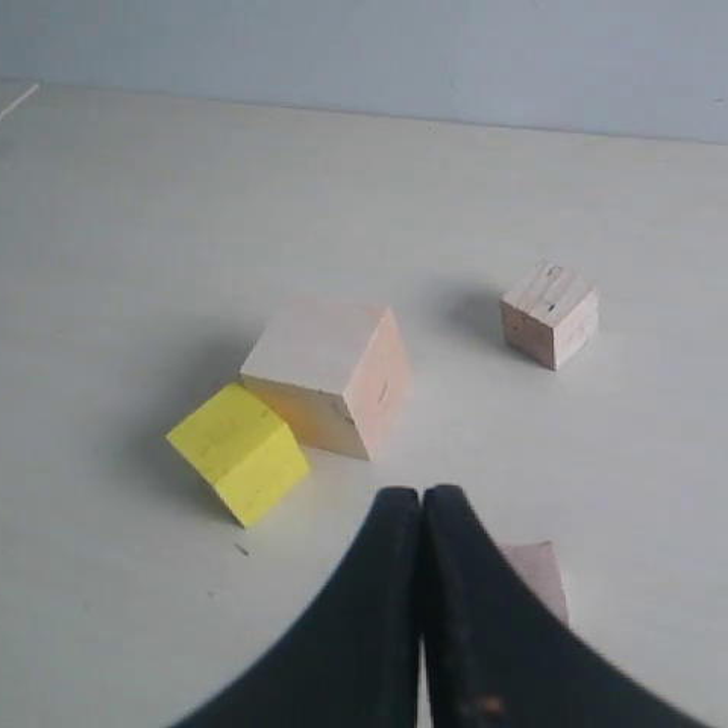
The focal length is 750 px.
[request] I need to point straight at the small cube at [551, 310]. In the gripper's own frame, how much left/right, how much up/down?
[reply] 100 mm right; 91 mm down
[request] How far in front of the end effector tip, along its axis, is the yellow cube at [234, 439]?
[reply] 330 mm
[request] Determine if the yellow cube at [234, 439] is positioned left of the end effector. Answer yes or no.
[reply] Yes
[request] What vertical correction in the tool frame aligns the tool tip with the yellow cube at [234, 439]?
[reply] 158 mm down
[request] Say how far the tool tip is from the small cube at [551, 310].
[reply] 411 mm
